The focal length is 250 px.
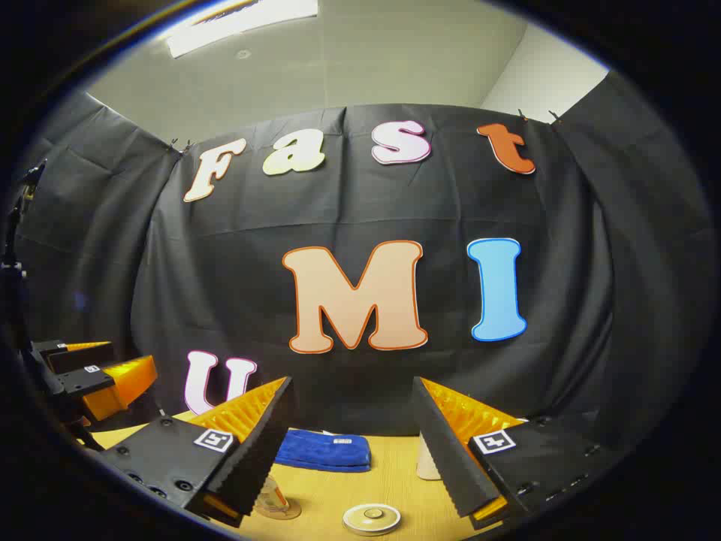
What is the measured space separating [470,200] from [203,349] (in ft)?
3.435

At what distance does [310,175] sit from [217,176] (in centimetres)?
37.5

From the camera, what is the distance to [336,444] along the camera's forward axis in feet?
1.683

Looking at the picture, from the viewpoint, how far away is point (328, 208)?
0.676 meters

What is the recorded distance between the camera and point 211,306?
0.688 metres

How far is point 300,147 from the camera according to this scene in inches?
28.00

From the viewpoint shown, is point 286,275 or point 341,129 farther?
point 341,129

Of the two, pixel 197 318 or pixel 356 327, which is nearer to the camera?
pixel 356 327

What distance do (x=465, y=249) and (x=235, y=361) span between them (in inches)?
32.02

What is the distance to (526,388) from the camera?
47.0cm

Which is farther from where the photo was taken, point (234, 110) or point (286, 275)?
point (234, 110)

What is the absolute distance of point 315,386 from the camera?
24.61 inches

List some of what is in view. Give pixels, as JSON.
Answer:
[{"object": "wooden table", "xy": [330, 488]}]

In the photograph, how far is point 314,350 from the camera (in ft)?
2.060

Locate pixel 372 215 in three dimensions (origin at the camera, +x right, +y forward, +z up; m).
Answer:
(0.033, 0.672, 0.179)

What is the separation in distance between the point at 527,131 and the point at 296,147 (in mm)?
953

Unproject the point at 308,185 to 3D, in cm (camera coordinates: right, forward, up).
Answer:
(-15.8, 68.4, 29.3)

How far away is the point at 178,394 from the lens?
646 mm
